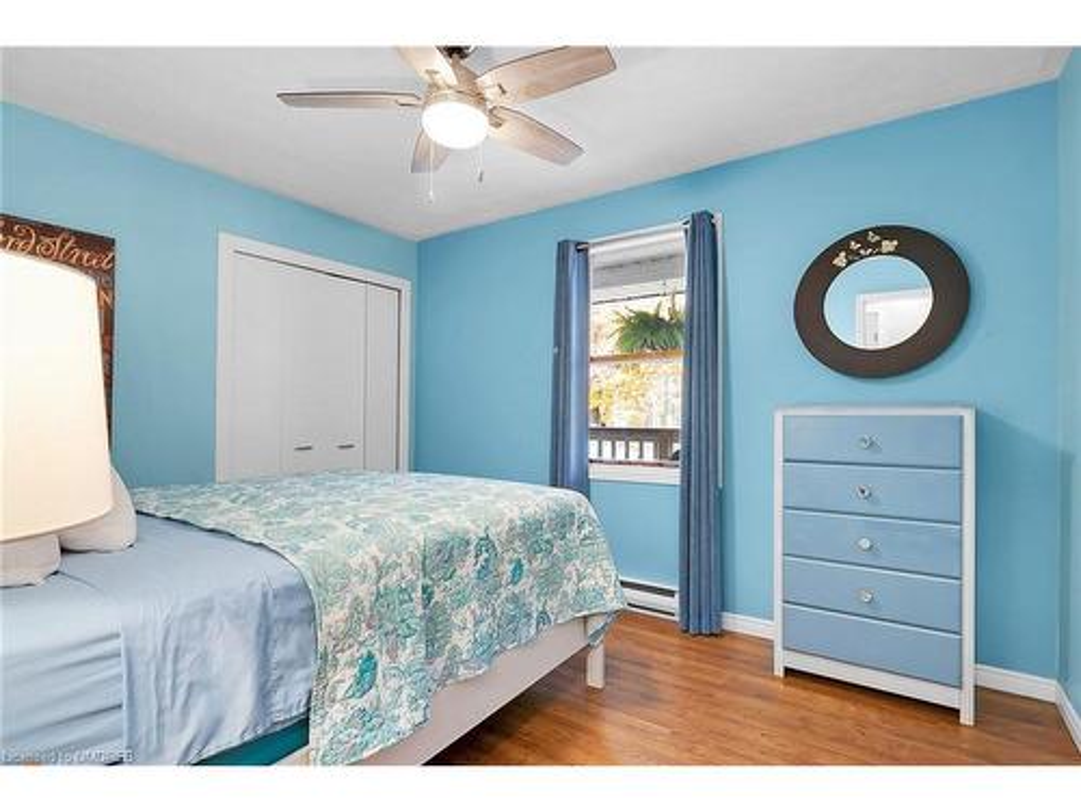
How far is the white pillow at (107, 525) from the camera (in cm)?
132.1
